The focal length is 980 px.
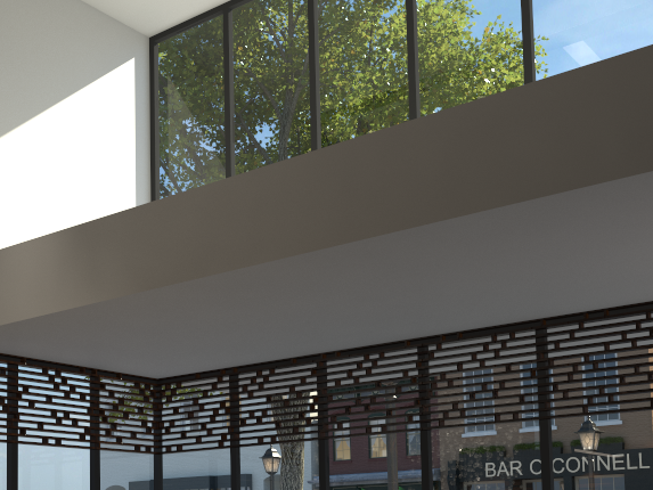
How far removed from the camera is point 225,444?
7.89 m

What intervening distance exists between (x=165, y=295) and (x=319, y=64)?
3182mm

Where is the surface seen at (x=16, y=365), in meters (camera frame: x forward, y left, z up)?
(7.18, 2.31, -0.87)

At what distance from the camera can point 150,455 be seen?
27.1ft

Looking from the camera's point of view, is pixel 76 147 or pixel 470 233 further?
pixel 76 147

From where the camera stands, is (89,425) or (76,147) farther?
(76,147)

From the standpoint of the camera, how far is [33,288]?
19.8 ft

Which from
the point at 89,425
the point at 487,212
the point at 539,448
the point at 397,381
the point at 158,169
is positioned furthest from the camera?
the point at 158,169

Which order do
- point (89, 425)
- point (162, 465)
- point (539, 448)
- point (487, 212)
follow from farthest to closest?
1. point (162, 465)
2. point (89, 425)
3. point (539, 448)
4. point (487, 212)

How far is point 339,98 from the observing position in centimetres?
800

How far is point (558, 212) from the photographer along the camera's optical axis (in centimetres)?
449

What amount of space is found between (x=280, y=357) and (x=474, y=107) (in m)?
3.47

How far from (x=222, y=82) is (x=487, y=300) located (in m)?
3.71

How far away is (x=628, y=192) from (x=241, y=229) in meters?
1.90

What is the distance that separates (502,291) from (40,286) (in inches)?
109

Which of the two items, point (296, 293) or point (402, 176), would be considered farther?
point (296, 293)

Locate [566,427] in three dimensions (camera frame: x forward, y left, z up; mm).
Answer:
(6357, -1544, -1169)

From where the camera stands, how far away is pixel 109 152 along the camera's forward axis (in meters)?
8.63

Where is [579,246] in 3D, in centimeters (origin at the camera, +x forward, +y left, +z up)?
(500, -122, -2)

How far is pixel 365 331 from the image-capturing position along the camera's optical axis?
22.1 ft

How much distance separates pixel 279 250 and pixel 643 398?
101 inches

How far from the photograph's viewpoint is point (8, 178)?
7.62 m

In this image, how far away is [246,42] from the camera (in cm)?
869
